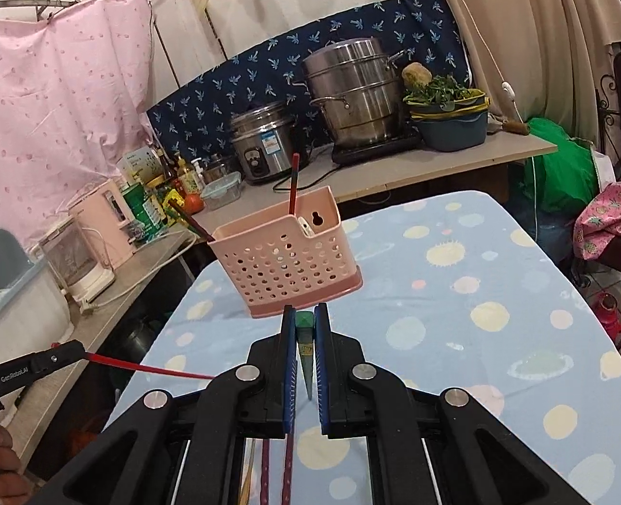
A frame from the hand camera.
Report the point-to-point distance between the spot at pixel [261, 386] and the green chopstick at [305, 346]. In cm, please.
4.4

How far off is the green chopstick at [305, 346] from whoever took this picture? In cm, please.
11.7

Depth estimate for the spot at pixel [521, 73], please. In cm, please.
75.9

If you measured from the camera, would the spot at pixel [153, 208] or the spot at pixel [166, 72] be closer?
spot at pixel [153, 208]

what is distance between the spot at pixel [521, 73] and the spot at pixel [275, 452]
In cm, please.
131.5

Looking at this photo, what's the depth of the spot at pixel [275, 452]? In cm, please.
25.1

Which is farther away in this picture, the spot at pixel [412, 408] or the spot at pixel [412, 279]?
spot at pixel [412, 279]

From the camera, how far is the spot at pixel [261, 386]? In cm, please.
7.5

